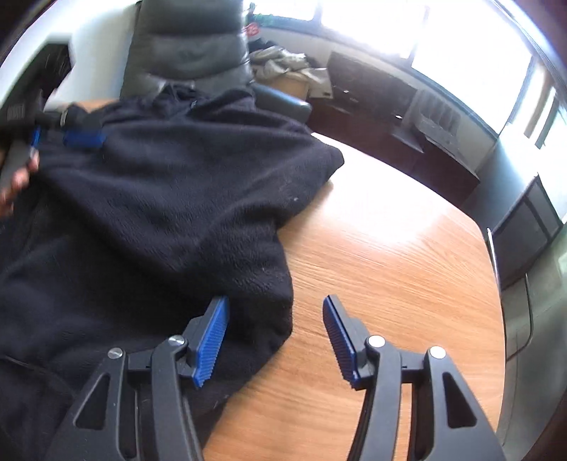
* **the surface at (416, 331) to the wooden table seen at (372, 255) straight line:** 9.0 cm
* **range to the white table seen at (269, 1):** Not visible
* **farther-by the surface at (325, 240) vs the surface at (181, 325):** 7.8 cm
